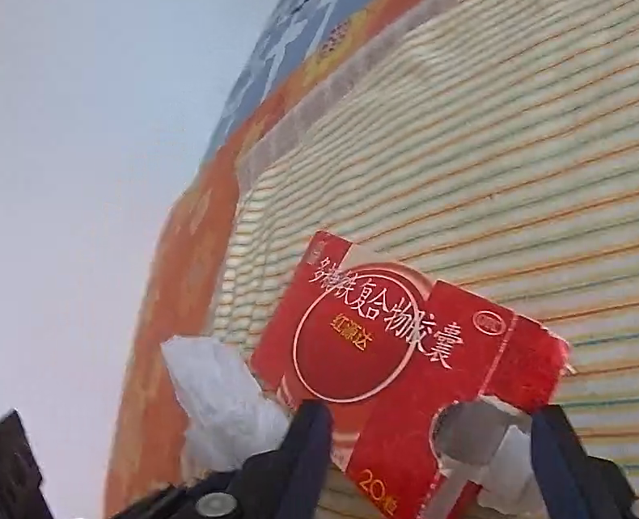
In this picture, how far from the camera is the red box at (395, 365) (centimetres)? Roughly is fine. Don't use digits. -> sixteen centimetres
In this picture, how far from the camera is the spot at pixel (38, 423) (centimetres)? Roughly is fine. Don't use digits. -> seventy-four centimetres
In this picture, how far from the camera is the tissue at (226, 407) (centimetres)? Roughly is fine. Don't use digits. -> twenty centimetres
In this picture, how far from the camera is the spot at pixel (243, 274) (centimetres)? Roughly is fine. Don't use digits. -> thirty-seven centimetres
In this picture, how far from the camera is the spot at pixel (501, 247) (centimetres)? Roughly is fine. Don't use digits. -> seventeen centimetres
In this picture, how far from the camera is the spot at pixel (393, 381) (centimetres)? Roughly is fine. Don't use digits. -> fifteen centimetres
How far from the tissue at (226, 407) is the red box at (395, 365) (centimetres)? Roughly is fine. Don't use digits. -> eight centimetres
